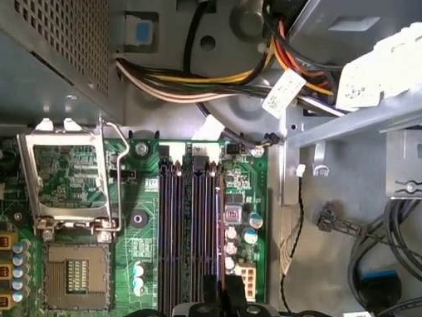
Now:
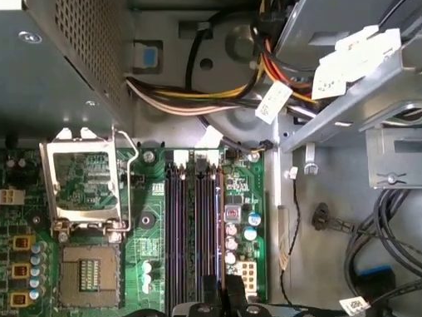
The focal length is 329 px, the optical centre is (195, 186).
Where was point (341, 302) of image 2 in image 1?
[345, 315]
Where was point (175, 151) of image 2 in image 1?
[171, 146]
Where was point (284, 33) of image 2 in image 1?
[302, 16]
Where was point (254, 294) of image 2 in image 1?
[252, 299]
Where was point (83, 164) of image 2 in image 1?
[68, 155]
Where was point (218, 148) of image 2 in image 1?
[218, 141]
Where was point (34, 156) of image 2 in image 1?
[13, 145]
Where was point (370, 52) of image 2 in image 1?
[419, 60]
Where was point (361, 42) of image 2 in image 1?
[408, 45]
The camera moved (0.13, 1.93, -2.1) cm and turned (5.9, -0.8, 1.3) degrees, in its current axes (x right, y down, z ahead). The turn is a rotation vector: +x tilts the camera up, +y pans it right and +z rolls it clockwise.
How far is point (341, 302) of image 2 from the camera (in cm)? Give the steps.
Same point in image 1: (345, 315)
Lens distortion: small
With the camera's turn undone = (345, 315) rotated by (-5.9, 0.8, -1.3) degrees = (361, 353)
Disparity in y = 353 - 302 = 51 px
Pixels from centre = 353 - 186 = 167 px
Depth = (focal length * move down - pixels from centre * move ahead) / disparity = (329 * 1.93 - 167 * (-2.1)) / 51 = (634.97 - (-350.7)) / 51 = 985.67 / 51 = 19.3 cm
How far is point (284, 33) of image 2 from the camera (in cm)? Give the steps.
Same point in image 1: (302, 16)
Lens distortion: small
With the camera's turn undone = (302, 16) rotated by (-5.9, 0.8, -1.3) degrees = (299, 54)
Disparity in y = 54 - 33 = 21 px
Pixels from centre = 54 - 186 = -132 px
Depth = (focal length * move down - pixels from centre * move ahead) / disparity = (329 * 1.93 - (-132) * (-2.1)) / 21 = (634.97 - 277.2) / 21 = 357.77 / 21 = 17.0 cm
